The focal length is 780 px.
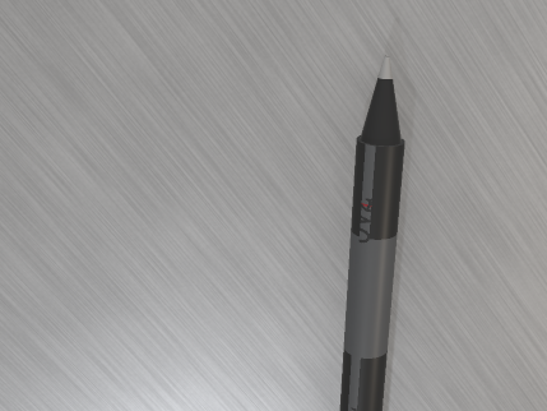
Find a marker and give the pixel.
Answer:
(369,298)

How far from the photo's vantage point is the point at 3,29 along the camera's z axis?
18.8 centimetres

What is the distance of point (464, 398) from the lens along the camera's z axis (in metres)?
0.211

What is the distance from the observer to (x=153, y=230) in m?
0.202

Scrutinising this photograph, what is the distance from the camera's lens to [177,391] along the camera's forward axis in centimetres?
21.7

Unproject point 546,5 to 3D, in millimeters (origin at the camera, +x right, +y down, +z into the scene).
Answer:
(62, -46, 174)

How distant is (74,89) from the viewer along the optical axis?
0.191 meters

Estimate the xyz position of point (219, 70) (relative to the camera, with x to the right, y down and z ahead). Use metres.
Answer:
(-0.012, -0.031, 0.186)

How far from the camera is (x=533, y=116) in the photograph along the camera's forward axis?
0.599 feet

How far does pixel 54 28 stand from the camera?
187 millimetres

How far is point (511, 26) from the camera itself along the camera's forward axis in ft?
0.577

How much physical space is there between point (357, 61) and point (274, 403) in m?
0.096
